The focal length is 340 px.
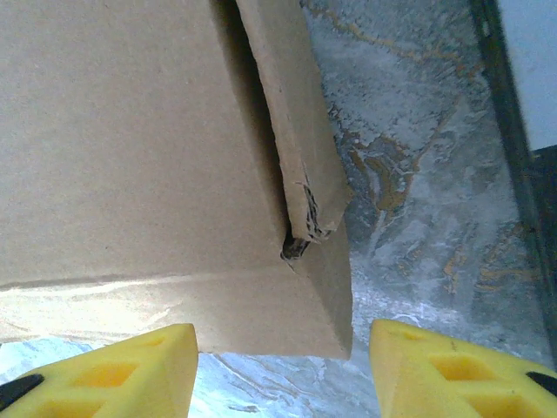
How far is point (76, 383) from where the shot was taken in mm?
64

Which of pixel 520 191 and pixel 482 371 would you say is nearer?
pixel 482 371

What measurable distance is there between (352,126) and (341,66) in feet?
0.07

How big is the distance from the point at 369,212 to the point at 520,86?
7.3 centimetres

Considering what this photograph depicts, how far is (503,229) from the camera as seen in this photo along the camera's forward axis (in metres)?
0.12

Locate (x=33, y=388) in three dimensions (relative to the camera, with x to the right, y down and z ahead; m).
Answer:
(-0.045, 0.033, 0.061)

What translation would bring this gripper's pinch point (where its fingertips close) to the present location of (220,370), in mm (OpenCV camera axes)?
(-38, 66, 119)

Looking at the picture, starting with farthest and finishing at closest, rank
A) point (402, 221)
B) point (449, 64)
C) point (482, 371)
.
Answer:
point (402, 221), point (449, 64), point (482, 371)

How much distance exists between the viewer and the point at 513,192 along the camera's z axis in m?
0.12

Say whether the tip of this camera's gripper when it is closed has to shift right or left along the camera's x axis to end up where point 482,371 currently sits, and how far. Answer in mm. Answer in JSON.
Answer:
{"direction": "right", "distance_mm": 39}

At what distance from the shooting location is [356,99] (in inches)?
5.06

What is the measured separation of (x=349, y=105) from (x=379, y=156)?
0.02 meters

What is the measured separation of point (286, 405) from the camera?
0.20 metres

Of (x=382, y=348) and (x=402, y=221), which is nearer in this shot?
(x=382, y=348)

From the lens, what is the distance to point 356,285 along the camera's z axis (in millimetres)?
154

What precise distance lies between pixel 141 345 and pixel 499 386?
73mm

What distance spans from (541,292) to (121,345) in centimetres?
14.0

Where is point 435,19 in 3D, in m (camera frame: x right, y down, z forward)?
(0.051, -0.062, 0.110)

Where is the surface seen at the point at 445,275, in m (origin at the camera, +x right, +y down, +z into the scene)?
(0.067, 0.027, 0.136)

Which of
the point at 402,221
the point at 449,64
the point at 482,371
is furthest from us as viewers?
the point at 402,221

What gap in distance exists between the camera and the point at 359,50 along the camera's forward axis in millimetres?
123

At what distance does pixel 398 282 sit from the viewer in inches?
5.72

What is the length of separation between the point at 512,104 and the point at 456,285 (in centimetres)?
8.1

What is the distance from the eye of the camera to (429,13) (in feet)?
0.36

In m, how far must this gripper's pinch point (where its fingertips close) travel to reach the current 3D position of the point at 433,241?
0.08

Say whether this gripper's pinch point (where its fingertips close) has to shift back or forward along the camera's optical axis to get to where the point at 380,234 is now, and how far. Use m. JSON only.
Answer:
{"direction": "forward", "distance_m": 0.048}

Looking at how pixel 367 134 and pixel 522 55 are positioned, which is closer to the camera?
pixel 522 55
